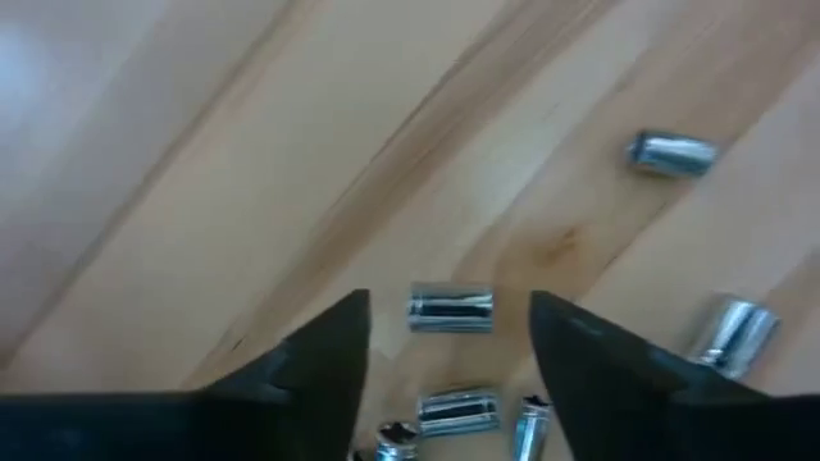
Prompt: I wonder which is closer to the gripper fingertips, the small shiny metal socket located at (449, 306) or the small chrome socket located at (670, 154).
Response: The small shiny metal socket

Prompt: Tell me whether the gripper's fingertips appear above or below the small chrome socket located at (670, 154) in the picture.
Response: Below

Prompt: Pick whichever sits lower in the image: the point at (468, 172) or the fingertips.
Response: The fingertips

